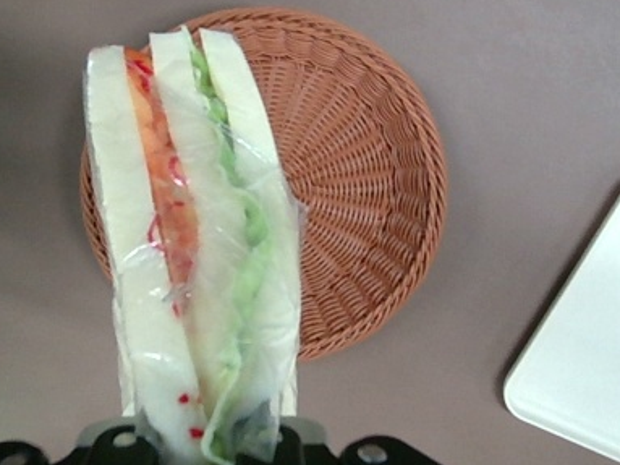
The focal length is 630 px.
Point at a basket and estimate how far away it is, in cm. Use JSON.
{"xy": [352, 122], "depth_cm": 52.7}
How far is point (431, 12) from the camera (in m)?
0.52
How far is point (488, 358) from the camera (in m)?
0.59
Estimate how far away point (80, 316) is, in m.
0.59
